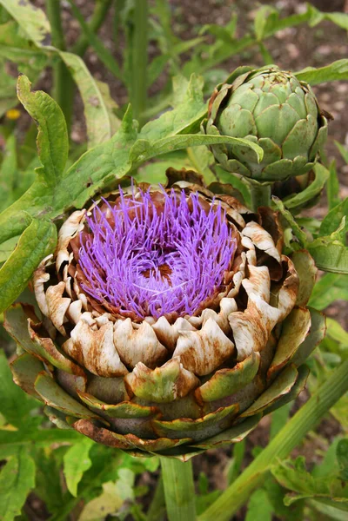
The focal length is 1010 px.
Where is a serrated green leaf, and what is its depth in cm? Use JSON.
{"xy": [185, 142], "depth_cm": 40.8}
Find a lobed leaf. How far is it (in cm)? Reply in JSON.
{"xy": [46, 131], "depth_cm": 42.6}
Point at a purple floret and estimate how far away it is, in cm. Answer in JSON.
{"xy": [156, 254], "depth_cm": 46.3}
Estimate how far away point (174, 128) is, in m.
0.43
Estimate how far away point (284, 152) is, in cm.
42.1
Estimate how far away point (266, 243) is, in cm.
42.2
